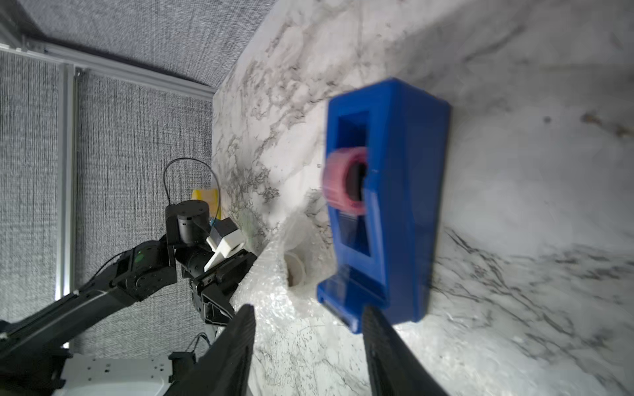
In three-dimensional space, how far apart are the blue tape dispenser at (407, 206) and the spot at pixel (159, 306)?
About 91.3 cm.
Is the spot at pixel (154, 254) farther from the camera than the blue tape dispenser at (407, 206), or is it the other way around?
The spot at pixel (154, 254).
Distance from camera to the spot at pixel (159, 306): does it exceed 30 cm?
Yes.
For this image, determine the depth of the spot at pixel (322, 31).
About 27.3 cm.
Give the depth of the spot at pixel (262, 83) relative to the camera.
About 42.7 cm.
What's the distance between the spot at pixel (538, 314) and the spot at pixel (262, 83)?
About 45.6 cm.
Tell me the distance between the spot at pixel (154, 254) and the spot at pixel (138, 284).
About 4.6 cm.
